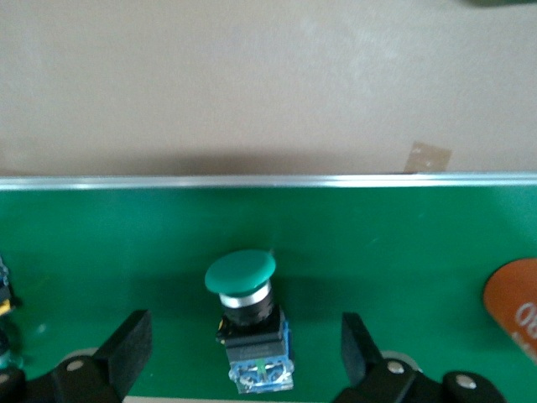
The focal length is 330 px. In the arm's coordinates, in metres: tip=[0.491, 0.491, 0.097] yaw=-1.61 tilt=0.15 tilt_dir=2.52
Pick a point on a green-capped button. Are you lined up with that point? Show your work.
Green-capped button: pixel (237, 273)
Where the gripper would land: (253, 303)
Gap right in the picture ≈ -0.009 m
Gap up in the picture ≈ 0.015 m
Picture right, in the arm's axes = (cos(yaw), sin(yaw)) = (cos(-1.61), sin(-1.61)) = (-0.039, -0.999)
Picture up, in the arm's axes = (-sin(yaw), cos(yaw)) = (0.999, -0.039)
Move = gap right × picture right + gap up × picture up = -0.009 × (-0.039, -0.999) + 0.015 × (0.999, -0.039) = (0.015, 0.008) m
New position = tip + move = (0.491, 0.491) + (0.015, 0.008) = (0.506, 0.499) m
Length of the move = √(0.015² + 0.008²) = 0.017 m
Lined up (within 0.02 m)? 0.017 < 0.02, so yes
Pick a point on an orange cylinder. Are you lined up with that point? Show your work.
Orange cylinder: pixel (509, 294)
Where the gripper would land: (253, 303)
Gap right in the picture ≈ 0.142 m
Gap up in the picture ≈ 0.004 m
Picture right, in the arm's axes = (cos(yaw), sin(yaw)) = (cos(-1.61), sin(-1.61)) = (-0.039, -0.999)
Picture up, in the arm's axes = (-sin(yaw), cos(yaw)) = (0.999, -0.039)
Move = gap right × picture right + gap up × picture up = 0.142 × (-0.039, -0.999) + 0.004 × (0.999, -0.039) = (-0.002, -0.142) m
New position = tip + move = (0.491, 0.491) + (-0.002, -0.142) = (0.489, 0.349) m
Length of the move = √((-0.002)² + (-0.142)²) = 0.142 m
Lined up (within 0.02 m)? 0.142 ≥ 0.02, so no
